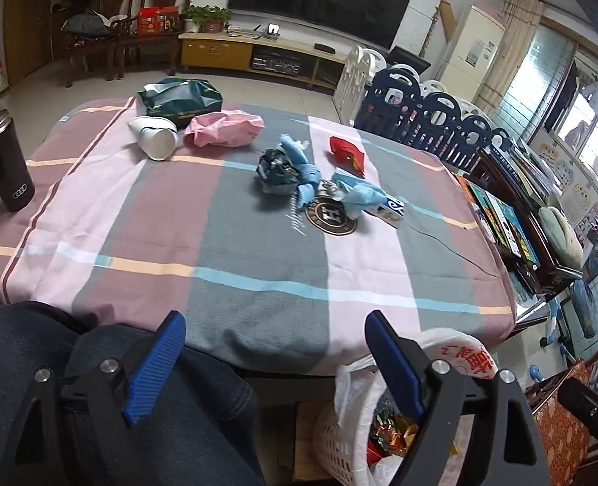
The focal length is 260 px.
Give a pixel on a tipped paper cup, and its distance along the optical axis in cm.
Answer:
(155, 138), 32.3 cm

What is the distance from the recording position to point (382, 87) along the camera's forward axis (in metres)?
1.34

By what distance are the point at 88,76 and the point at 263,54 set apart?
1857mm

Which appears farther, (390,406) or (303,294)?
(390,406)

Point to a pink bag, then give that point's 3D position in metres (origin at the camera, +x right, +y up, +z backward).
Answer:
(223, 130), at (-0.117, 0.182, -0.376)

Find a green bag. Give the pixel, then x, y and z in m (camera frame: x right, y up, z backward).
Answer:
(179, 100), at (-0.209, 0.261, -0.382)

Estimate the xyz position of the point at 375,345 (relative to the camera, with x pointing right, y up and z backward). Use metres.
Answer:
(0.034, -0.045, -0.105)

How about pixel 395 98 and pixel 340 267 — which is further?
pixel 395 98

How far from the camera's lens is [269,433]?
53.7 centimetres

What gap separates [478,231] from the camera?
1.587 feet

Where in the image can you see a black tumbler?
[6,161]

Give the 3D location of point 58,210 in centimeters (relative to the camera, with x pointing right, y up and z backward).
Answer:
(-33.3, 4.7, -24.4)

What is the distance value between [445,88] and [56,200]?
9.548ft

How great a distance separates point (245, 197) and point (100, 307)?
23.7 centimetres

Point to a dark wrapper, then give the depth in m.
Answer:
(274, 171), 0.336 m

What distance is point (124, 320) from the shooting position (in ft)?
0.66

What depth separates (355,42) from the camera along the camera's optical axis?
203.6 centimetres

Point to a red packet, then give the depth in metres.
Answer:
(347,152), 0.451 metres

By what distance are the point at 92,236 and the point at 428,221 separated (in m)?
0.54

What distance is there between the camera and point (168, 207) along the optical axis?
30.5cm

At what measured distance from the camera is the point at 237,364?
0.788 ft

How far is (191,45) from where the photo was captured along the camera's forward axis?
160.0cm

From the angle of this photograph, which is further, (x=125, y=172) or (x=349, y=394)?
(x=125, y=172)
